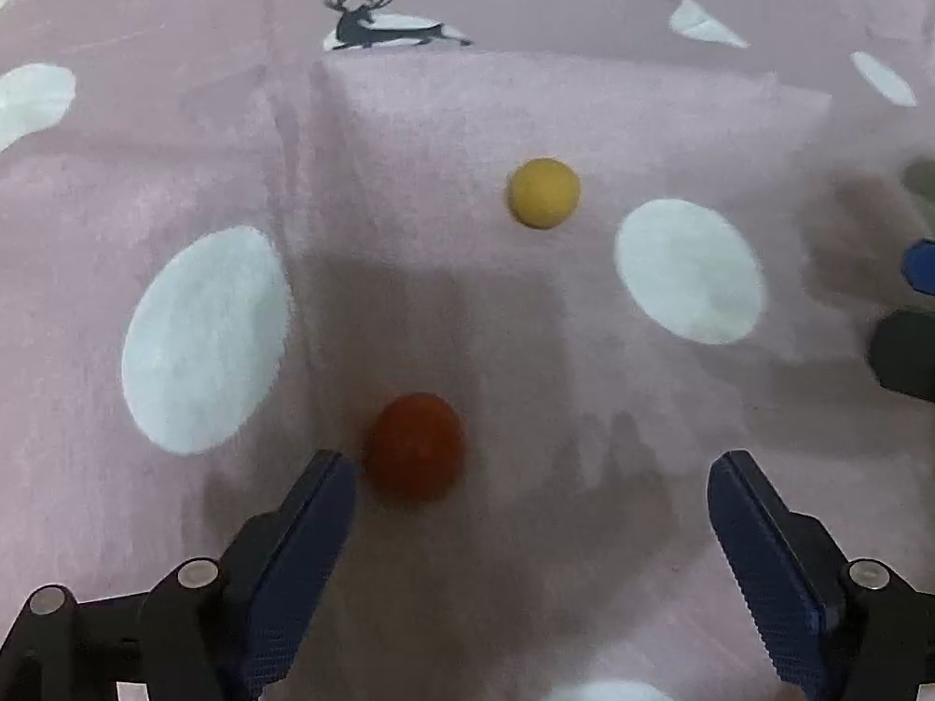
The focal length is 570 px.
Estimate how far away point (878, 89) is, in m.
0.378
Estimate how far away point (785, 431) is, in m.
0.197
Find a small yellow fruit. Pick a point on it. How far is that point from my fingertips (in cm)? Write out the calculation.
Where the fingertips would meet: pixel (530, 453), depth ≈ 13.1 cm
Small yellow fruit: pixel (544, 187), depth ≈ 20.9 cm
Ahead = object depth - fingertip depth = 20.9 - 13.1 = 7.8 cm
Right of the fingertips ≈ 0.5 cm
Down from the fingertips ≈ -7.8 cm
Distance = √(ahead² + right² + down²) = √(7.8² + 0.5² + (-7.8)²) = 11.0 cm
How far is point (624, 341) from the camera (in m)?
0.204
